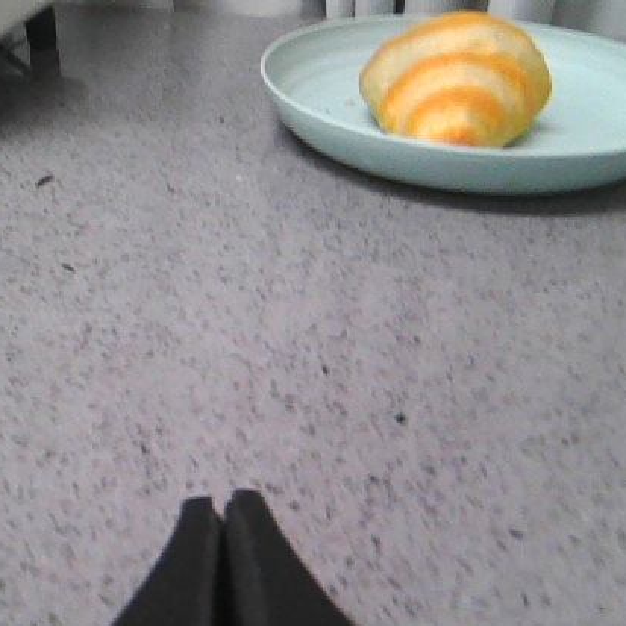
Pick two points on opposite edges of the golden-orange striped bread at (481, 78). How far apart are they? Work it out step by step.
True size: about 8.5 cm
Opposite edges: (363, 68), (551, 84)
Size in the image = sqrt((551 - 363)^2 + (84 - 68)^2) = 189 px
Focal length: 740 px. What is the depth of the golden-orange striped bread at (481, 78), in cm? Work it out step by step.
Distance from the camera = focal length * true size / size in the image = 740 * 8.5 / 189 = 33.3 cm
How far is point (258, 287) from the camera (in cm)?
25.9
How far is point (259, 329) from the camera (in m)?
0.24
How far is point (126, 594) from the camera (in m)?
0.16
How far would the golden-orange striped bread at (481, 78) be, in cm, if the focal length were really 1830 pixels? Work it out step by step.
Distance from the camera = focal length * true size / size in the image = 1830 * 8.5 / 189 = 82.3 cm
